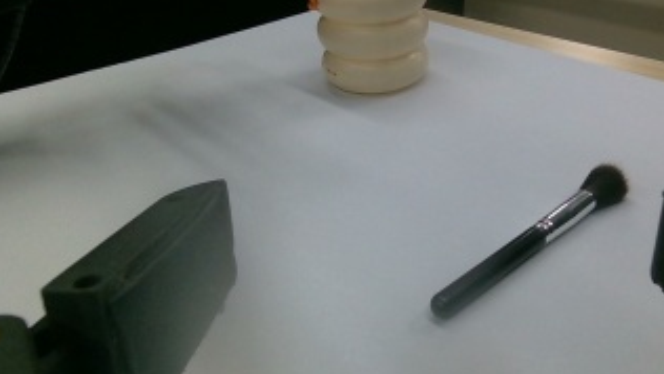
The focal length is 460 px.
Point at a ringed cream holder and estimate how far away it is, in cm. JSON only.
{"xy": [375, 19], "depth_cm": 37.4}
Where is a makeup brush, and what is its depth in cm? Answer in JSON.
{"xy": [602, 190], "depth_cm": 26.7}
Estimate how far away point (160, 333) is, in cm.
6.5
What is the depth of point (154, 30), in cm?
86.1
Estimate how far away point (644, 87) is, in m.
0.403
